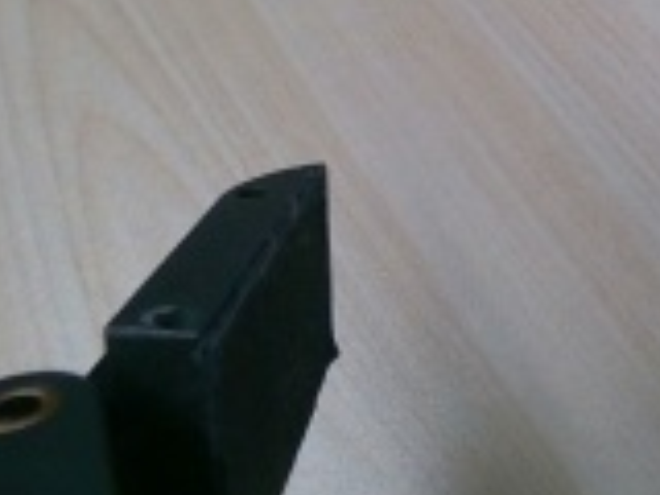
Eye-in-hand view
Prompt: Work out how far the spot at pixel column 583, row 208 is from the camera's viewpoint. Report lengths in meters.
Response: 0.141

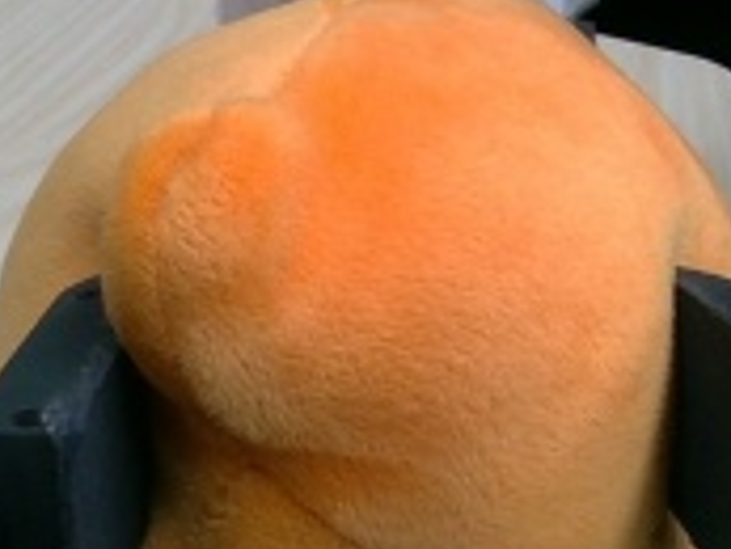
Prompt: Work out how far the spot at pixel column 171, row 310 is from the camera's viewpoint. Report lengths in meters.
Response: 0.076

